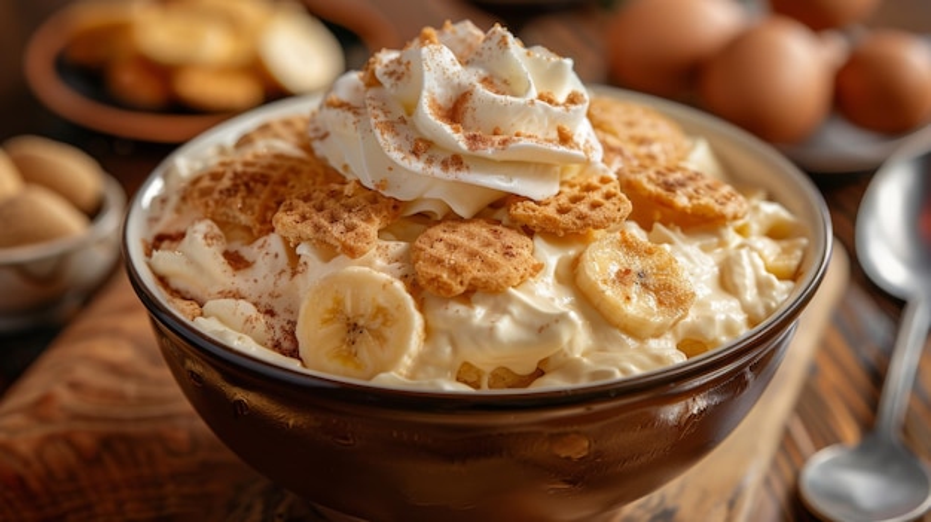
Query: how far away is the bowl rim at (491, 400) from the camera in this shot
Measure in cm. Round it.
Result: Roughly 34 cm from the viewpoint.
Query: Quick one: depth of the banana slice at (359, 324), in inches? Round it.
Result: Looks like 14 in.
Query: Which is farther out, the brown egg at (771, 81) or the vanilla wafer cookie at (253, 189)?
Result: The brown egg is further away.
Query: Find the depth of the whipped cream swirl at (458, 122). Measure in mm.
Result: I'd say 394 mm.
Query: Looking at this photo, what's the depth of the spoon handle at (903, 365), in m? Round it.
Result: 0.48 m, roughly.
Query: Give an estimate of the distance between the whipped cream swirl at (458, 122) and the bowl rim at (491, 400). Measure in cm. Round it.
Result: It comes to 8 cm.
